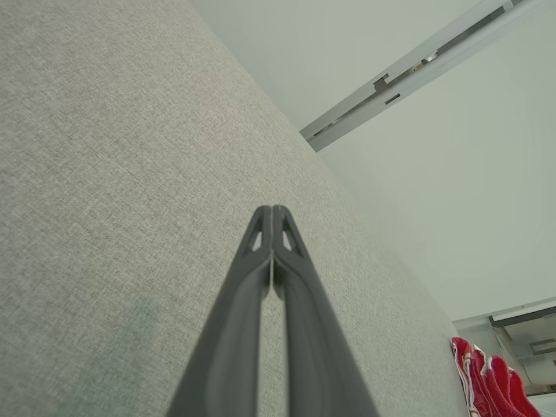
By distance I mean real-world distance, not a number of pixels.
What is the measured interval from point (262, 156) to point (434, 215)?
2.422 ft

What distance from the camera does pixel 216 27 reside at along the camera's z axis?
0.597 m

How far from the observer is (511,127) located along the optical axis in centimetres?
66.1

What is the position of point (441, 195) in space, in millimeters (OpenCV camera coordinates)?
(453, -37, 800)

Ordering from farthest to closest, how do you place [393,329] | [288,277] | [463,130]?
[463,130], [393,329], [288,277]

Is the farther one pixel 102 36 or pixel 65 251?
pixel 102 36

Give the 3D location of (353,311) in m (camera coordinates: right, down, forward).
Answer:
(0.076, 0.104, 0.291)

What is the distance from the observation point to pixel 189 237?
0.179m

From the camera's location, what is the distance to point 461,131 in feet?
2.237

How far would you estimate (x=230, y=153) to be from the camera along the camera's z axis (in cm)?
24.6

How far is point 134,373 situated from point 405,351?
0.319m

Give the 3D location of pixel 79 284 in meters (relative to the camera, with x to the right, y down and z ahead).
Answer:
(-0.093, 0.036, 0.126)

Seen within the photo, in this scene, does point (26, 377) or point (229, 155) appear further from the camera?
point (229, 155)

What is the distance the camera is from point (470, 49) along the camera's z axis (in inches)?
22.53

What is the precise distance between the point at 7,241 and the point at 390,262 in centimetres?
45.7

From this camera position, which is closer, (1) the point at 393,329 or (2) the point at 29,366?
(2) the point at 29,366

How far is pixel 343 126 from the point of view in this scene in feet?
2.354

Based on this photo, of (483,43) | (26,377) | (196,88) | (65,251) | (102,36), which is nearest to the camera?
(26,377)

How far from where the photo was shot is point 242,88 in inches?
13.03

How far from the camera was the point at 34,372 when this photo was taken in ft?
0.343

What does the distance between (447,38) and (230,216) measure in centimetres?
62.8

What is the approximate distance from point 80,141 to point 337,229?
27.6 cm
